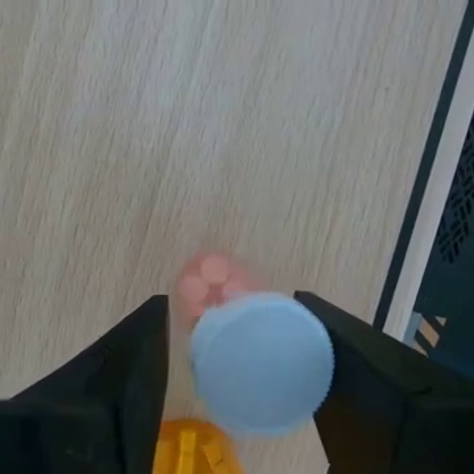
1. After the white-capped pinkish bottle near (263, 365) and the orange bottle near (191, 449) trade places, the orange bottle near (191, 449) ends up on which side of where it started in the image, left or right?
right
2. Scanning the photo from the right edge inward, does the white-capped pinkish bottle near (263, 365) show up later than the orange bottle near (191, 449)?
no
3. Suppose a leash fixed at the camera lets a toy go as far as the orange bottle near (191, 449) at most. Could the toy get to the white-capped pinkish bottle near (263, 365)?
yes
